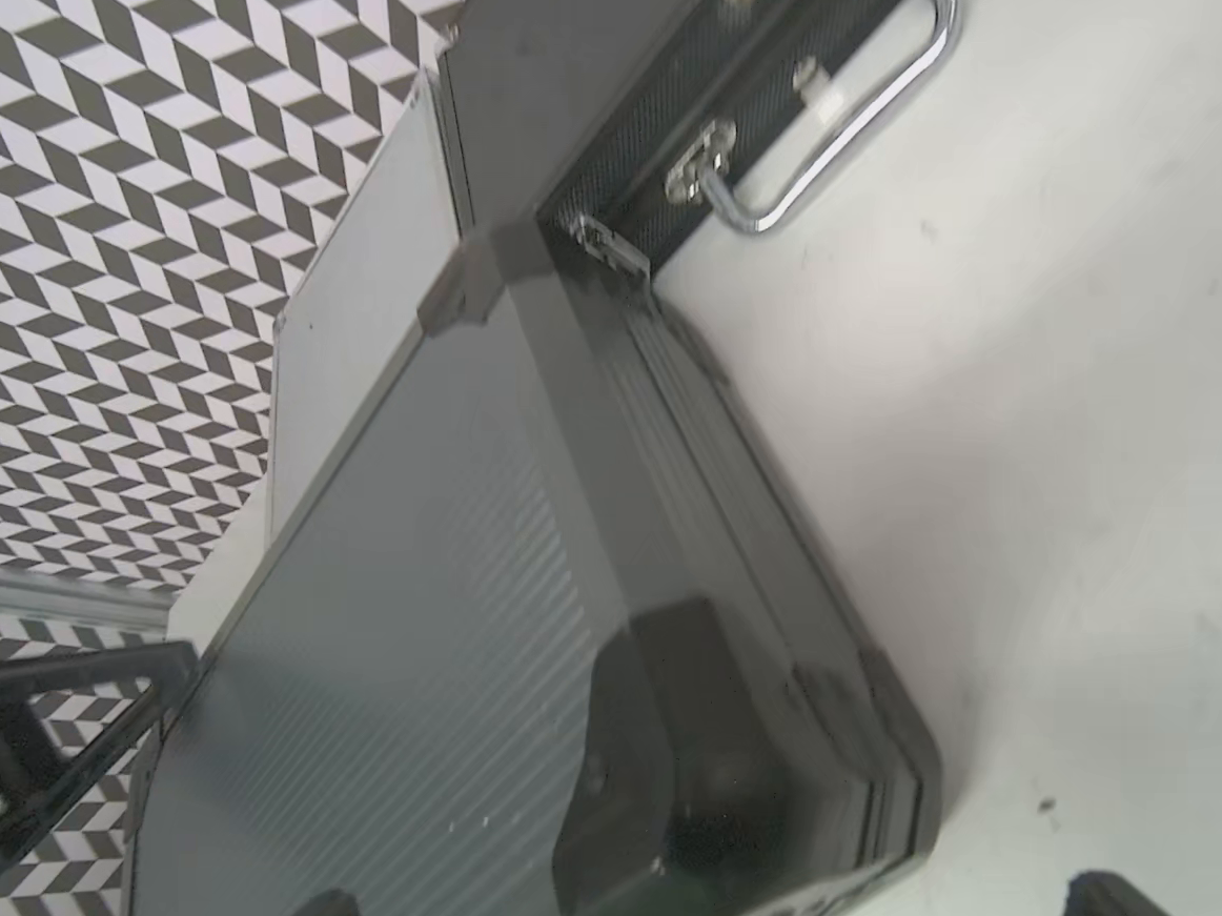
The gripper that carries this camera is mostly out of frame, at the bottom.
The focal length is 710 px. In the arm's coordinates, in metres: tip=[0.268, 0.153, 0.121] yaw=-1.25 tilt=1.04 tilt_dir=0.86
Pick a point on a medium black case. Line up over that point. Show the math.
Medium black case: at (656, 0)
Going straight down, the gripper lands at: (888, 867)
Offset right in the picture ≈ -0.045 m
Offset up in the picture ≈ 0.274 m
Picture right, in the arm's axes = (cos(yaw), sin(yaw)) = (cos(-1.25), sin(-1.25)) = (0.315, -0.949)
Picture up, in the arm's axes = (-sin(yaw), cos(yaw)) = (0.949, 0.315)
Move = offset right × picture right + offset up × picture up = -0.045 × (0.315, -0.949) + 0.274 × (0.949, 0.315) = (0.246, 0.129) m
Target = tip + move = (0.268, 0.153) + (0.246, 0.129) = (0.514, 0.282) m
Distance to move = √(0.246² + 0.129²) = 0.278 m
Lined up before moving (within 0.02 m)? 0.278 ≥ 0.02, so no
